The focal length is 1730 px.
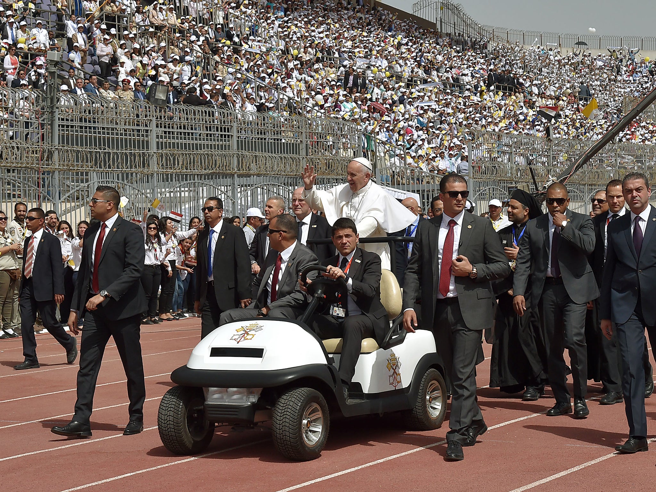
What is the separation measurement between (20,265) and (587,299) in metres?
14.5

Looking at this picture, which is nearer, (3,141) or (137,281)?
(137,281)

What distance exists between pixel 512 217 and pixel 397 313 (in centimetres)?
370

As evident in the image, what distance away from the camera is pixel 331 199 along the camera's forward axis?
55.0 feet

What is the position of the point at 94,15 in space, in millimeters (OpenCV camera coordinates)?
(-6733, -6659, 49906)

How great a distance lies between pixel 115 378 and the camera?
2031cm

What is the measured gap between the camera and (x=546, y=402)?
1689cm

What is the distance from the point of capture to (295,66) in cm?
5981

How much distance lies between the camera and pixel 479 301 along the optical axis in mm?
12797

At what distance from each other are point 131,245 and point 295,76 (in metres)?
44.1

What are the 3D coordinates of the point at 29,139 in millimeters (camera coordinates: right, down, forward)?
(-5483, -1961, 31750)

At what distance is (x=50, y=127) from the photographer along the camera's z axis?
32.5m

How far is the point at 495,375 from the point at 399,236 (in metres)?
2.85

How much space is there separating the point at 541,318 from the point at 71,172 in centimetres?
1787

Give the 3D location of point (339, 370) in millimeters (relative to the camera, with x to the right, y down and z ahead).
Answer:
(85, 928, 12867)

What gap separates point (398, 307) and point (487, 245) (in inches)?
57.9

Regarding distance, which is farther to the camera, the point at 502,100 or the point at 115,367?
the point at 502,100

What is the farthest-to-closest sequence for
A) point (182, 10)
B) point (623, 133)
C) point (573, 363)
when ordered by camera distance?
point (623, 133) → point (182, 10) → point (573, 363)

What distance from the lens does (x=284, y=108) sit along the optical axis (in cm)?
4703

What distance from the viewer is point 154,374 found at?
20937 mm

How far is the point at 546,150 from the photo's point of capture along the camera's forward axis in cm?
4787

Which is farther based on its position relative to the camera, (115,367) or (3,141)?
(3,141)

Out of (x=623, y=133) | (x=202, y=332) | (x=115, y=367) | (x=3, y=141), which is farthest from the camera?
(x=623, y=133)
